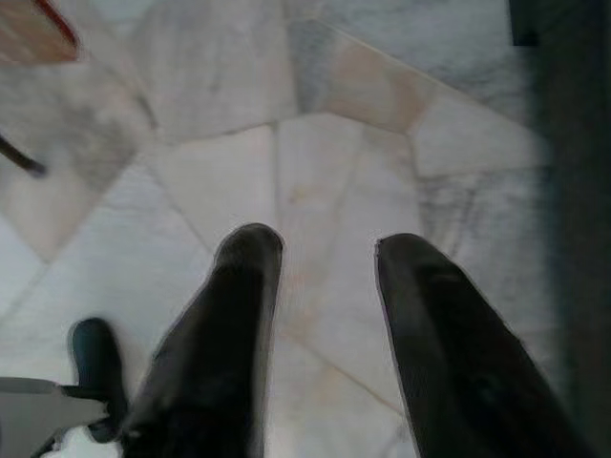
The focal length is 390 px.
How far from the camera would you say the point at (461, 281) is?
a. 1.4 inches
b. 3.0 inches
b
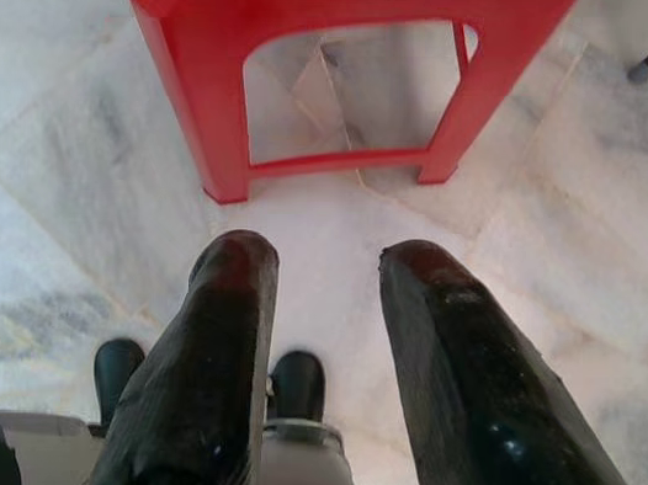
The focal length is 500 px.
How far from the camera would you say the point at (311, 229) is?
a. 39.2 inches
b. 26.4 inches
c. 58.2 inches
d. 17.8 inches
b
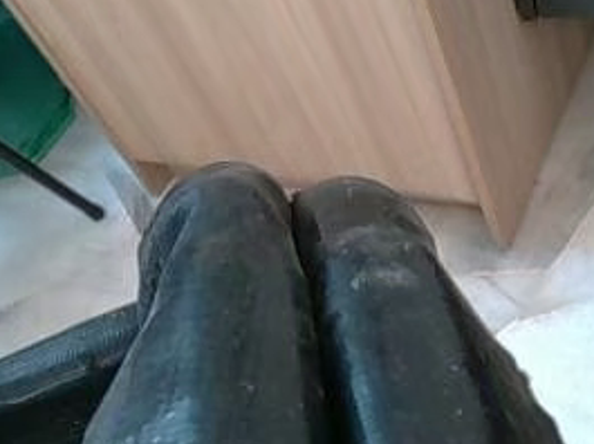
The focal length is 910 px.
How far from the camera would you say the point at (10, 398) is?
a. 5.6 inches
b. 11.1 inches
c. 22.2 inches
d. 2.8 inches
a
